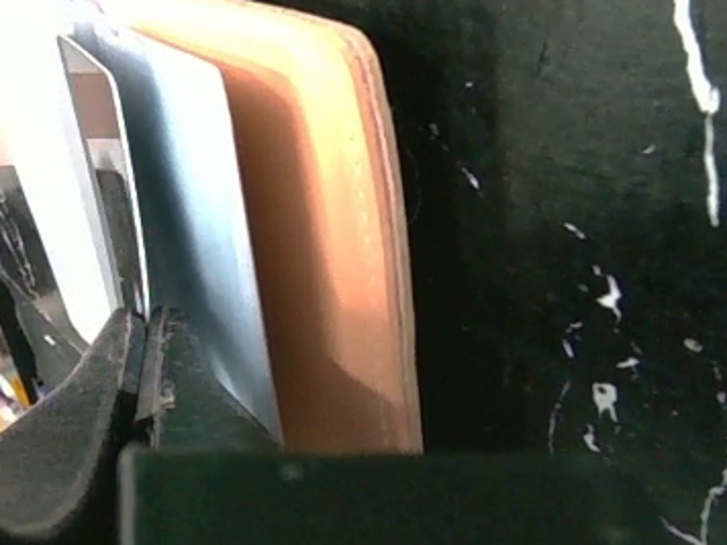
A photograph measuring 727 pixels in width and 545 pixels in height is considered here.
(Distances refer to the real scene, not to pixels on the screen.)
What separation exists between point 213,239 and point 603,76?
0.201ft

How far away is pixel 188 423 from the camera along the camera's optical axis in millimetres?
91

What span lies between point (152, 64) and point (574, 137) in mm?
64

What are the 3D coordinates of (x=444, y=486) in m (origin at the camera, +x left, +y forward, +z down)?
(-0.003, 0.035, 0.008)

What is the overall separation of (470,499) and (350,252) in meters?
0.074

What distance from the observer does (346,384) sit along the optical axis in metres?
0.119

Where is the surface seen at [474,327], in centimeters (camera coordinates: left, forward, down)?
(-1.3, 11.3, 0.7)

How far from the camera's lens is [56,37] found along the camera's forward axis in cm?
15.8

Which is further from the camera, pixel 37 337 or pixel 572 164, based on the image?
pixel 37 337

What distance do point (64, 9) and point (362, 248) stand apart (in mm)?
82

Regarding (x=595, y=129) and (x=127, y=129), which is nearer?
(x=595, y=129)

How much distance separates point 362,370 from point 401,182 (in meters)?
0.024

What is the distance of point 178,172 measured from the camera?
5.03 inches

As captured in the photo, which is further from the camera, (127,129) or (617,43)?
(127,129)

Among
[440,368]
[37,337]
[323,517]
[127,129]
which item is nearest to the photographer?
[323,517]

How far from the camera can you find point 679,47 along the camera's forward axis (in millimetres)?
75

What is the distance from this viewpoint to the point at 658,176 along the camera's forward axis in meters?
0.083

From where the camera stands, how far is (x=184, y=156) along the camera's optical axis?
12.3 cm

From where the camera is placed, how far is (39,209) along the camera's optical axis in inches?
8.75

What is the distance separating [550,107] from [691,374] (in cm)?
2.8

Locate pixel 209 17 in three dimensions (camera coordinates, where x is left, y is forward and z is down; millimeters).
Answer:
(20, 112, -33)

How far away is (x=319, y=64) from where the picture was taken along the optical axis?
97 millimetres

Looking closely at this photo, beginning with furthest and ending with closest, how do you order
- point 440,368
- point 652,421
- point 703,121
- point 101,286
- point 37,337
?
point 37,337 → point 101,286 → point 440,368 → point 652,421 → point 703,121
